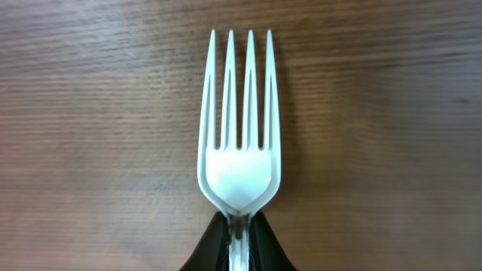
claw tip to the white fork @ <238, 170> distance: 0.9 inches.
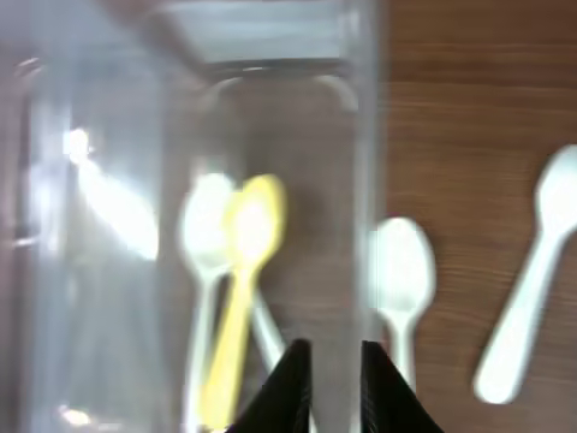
claw tip to the white spoon @ <572, 188> distance: 7.9 inches.
